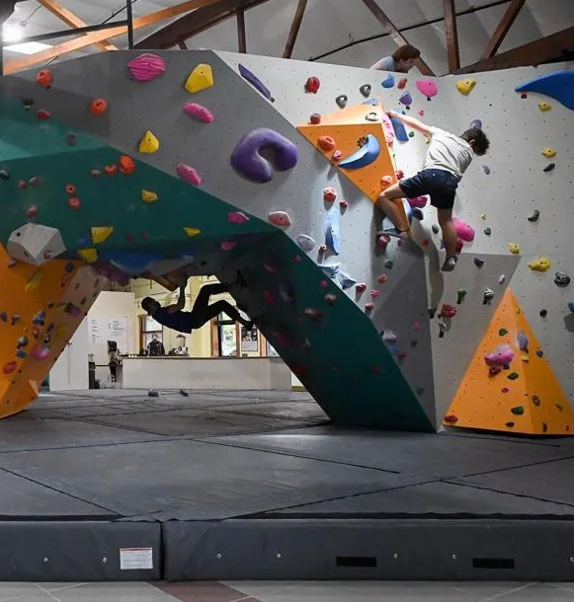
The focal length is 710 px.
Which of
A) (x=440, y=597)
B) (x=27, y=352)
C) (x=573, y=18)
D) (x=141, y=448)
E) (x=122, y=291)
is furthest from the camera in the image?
(x=122, y=291)

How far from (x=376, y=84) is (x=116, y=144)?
1.98 meters

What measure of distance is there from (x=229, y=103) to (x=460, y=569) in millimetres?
3440

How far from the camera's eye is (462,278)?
5.20m

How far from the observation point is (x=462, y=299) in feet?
17.1

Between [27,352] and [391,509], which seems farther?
[27,352]

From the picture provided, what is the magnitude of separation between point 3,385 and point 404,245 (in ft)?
12.8

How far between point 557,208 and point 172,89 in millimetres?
2930

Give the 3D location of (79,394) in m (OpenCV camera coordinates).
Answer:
(-3.02, 1.36, 10.34)

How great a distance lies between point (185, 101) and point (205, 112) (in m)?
0.17

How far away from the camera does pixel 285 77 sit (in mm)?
5008

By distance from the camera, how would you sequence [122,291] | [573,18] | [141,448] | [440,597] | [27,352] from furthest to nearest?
[122,291] > [573,18] > [27,352] > [141,448] > [440,597]

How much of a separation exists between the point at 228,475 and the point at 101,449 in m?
1.39

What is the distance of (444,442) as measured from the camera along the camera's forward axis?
4.71 m

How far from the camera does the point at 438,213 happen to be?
5.02 metres

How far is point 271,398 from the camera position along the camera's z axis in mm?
9195

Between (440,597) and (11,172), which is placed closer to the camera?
(440,597)

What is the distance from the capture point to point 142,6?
9664 millimetres

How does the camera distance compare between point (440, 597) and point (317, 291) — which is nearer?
point (440, 597)

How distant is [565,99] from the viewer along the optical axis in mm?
5367

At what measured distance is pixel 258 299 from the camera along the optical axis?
5.63m

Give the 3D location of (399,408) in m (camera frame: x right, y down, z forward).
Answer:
(0.84, 0.80, 5.31)

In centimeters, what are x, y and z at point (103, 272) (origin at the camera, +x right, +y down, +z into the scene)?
(-160, -24, 617)
